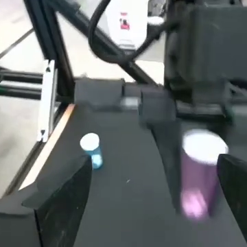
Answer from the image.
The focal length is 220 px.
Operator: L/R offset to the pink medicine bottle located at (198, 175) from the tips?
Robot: right by 3.4 centimetres
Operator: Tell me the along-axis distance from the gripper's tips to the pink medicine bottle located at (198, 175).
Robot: 3.4 centimetres
